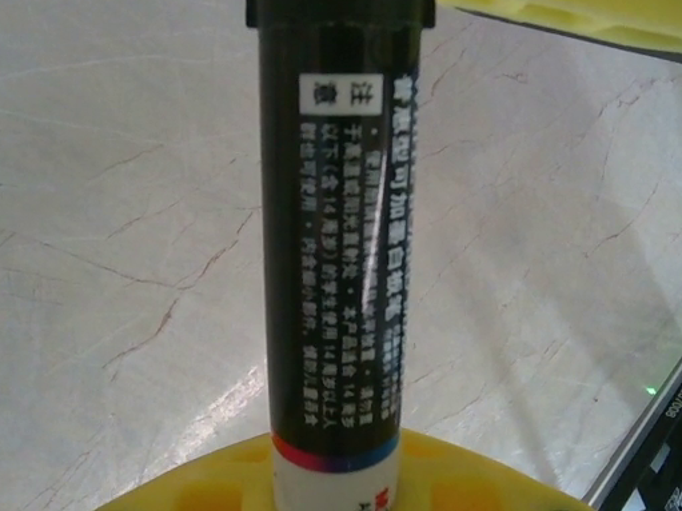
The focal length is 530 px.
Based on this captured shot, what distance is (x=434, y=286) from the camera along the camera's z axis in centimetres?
22.4

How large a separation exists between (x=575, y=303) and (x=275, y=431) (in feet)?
0.835

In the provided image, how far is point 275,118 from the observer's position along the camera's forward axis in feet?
0.164

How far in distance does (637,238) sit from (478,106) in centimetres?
14.6

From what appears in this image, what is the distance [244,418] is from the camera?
183 millimetres

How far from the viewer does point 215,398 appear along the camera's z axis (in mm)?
176

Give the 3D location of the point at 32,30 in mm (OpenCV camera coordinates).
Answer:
(-84, -61, 139)

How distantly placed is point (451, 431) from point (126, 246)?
6.44 inches

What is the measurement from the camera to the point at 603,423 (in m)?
0.304

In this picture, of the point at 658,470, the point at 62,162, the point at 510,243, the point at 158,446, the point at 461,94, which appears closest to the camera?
the point at 62,162

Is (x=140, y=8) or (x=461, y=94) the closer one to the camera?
(x=140, y=8)

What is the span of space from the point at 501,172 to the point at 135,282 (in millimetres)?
164

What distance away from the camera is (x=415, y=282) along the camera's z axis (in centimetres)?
21.9

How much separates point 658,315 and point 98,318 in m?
0.319

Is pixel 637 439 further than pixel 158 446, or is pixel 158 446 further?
pixel 637 439

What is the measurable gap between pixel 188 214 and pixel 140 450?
0.253 ft

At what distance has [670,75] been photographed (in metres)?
0.307

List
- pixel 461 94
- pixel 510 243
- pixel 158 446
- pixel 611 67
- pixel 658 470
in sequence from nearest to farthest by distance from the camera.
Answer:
pixel 158 446, pixel 461 94, pixel 510 243, pixel 611 67, pixel 658 470

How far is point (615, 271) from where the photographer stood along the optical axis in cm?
29.6

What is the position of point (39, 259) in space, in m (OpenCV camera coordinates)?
(-0.085, 0.001, 0.145)

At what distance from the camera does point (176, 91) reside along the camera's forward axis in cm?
16.1

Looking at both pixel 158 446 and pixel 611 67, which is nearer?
pixel 158 446

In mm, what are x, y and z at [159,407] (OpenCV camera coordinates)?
(-58, 49, 167)
